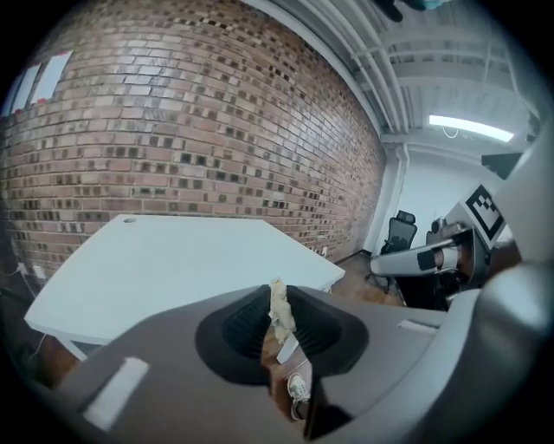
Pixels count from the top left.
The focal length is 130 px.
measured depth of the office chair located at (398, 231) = 160.5 centimetres
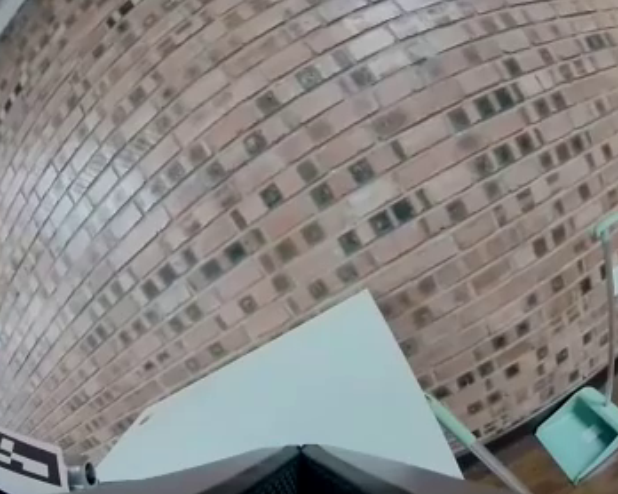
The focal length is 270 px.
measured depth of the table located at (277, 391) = 37.3 centimetres
